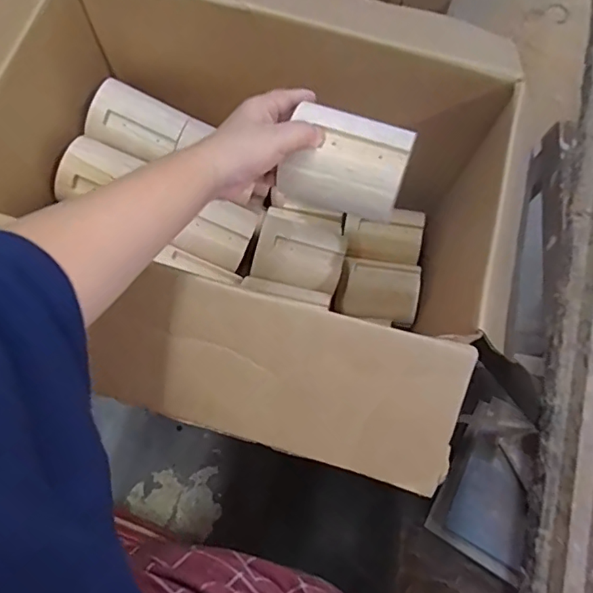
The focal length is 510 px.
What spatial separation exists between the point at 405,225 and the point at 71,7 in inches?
17.35

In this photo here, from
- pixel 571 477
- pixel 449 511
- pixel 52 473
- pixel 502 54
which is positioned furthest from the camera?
pixel 449 511

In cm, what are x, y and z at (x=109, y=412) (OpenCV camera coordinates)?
(-36.1, 22.4, 99.1)

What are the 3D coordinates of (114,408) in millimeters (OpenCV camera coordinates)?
(-352, 216, 995)

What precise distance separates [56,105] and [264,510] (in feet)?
2.407

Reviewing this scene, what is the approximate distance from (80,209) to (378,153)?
0.230 m

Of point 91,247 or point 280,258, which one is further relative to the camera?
point 280,258

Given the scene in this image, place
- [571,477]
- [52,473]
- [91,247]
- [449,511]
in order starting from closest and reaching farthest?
[52,473]
[91,247]
[571,477]
[449,511]

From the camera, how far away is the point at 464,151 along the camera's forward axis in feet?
1.937

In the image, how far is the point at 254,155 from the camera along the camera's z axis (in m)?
0.374

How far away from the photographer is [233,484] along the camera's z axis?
0.964m

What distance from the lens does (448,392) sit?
0.402m

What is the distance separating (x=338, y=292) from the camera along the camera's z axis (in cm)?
63.1

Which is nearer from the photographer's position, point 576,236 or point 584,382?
point 584,382

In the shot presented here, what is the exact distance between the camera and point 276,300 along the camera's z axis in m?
0.396

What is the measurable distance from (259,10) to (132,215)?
0.278 meters

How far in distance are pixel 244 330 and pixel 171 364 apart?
7.0 cm

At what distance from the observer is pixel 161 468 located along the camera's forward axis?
972 millimetres

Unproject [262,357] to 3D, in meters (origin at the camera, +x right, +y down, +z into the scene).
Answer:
(-0.027, 0.049, 0.411)

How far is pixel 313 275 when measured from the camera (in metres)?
0.579

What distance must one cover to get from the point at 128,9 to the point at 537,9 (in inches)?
49.29

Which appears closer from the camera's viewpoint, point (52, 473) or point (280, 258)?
point (52, 473)

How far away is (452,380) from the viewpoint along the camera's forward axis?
400 millimetres
